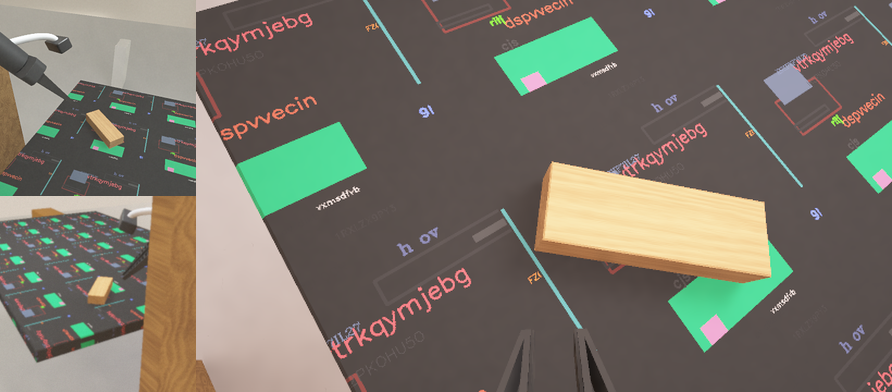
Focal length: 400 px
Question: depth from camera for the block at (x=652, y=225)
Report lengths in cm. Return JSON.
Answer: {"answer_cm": 20.5}

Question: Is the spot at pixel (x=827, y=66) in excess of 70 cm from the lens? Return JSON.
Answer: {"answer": false}

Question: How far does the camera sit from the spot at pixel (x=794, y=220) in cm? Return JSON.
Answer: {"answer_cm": 25.3}

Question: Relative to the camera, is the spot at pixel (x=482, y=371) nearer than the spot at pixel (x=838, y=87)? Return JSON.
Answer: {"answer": true}

